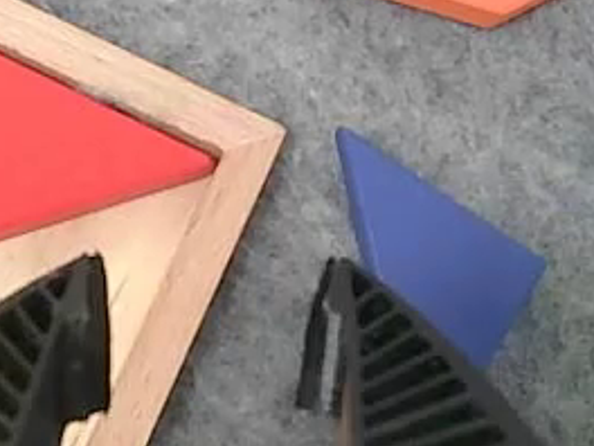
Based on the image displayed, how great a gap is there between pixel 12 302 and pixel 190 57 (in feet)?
0.36

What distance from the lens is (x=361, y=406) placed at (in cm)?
10.8

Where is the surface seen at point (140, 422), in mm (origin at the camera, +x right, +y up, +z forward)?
(-29, -37, 194)

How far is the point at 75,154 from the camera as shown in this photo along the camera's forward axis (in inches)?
7.77

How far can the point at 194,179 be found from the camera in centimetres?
20.6

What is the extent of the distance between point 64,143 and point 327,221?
0.06 meters

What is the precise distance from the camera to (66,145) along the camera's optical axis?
19.7 centimetres

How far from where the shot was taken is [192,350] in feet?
0.67

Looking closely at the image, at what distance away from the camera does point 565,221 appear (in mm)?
228

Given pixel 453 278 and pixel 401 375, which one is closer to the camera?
pixel 401 375

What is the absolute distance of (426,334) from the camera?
0.12m

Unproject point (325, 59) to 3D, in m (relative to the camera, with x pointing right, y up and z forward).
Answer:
(0.006, 0.036, 0.224)

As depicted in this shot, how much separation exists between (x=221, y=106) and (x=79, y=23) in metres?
0.04

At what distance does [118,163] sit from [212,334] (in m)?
0.04

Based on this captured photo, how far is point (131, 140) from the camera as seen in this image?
20.0 cm

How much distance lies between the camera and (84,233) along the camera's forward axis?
0.662 ft

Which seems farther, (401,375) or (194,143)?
(194,143)

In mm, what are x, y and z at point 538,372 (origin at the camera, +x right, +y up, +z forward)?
(48, -29, 219)

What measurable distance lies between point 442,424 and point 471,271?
0.10m

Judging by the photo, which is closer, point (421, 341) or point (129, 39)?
point (421, 341)

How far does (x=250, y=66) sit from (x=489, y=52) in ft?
0.18
